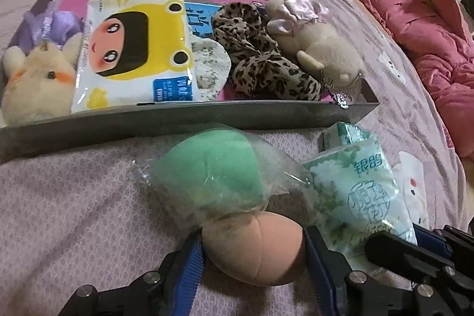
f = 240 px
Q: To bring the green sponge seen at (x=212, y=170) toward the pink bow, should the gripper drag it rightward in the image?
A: yes
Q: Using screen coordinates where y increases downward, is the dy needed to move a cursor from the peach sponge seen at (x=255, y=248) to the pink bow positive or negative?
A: negative
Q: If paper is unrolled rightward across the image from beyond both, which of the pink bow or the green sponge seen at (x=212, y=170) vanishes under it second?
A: the pink bow
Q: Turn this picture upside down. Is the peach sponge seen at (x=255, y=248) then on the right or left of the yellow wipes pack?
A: left
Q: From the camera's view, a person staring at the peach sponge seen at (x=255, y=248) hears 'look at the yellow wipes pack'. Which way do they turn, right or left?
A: left
